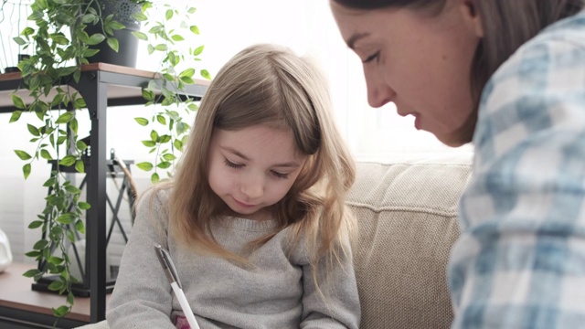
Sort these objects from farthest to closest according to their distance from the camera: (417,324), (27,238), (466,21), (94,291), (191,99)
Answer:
(27,238) > (191,99) > (94,291) > (417,324) > (466,21)

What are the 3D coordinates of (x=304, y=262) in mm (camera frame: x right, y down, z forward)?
(21, 170, 1249)

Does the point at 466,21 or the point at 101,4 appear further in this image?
the point at 101,4

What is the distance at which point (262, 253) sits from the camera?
1231mm

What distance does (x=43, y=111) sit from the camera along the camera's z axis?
5.36ft

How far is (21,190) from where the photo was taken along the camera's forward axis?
274 cm

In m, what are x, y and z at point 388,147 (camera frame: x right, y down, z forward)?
(0.24, -0.04, 1.82)

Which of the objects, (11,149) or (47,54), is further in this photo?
(11,149)

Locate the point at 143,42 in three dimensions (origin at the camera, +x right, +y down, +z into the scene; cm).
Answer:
(-47, -38, 227)

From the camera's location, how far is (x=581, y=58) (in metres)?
0.35

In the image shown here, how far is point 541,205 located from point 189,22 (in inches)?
76.4

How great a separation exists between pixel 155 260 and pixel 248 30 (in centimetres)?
101

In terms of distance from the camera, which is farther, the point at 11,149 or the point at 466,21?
the point at 11,149

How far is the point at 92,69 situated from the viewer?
148 cm

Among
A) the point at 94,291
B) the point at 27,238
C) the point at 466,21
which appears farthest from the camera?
the point at 27,238

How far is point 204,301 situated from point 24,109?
2.82ft

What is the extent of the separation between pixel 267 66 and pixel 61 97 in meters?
0.58

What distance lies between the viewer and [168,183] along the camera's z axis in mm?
1376

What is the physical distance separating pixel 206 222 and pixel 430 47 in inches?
33.5

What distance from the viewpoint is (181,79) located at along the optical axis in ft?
5.42

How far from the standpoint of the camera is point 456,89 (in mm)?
491

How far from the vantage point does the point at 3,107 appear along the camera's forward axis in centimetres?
219

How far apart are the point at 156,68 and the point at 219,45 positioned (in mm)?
246
